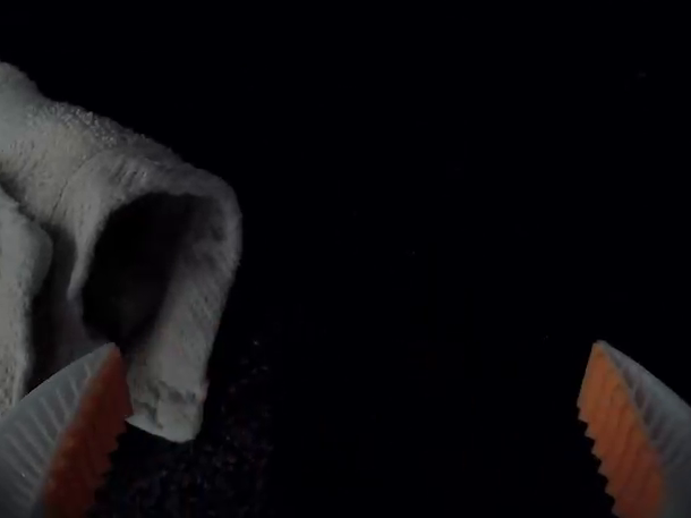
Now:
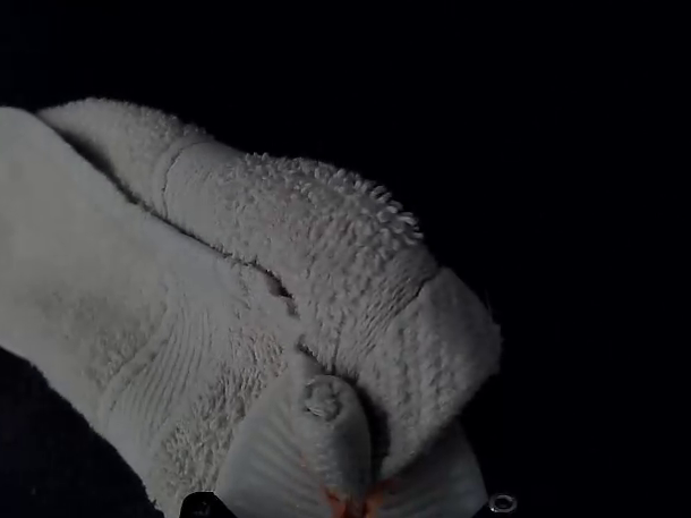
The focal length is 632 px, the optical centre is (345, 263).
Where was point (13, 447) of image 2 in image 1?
out of view
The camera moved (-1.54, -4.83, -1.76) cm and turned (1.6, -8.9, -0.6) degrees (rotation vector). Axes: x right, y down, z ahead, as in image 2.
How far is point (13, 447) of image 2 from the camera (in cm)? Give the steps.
In image 1: out of view, so can't triangulate
Estimated depth ~ 24.2 cm
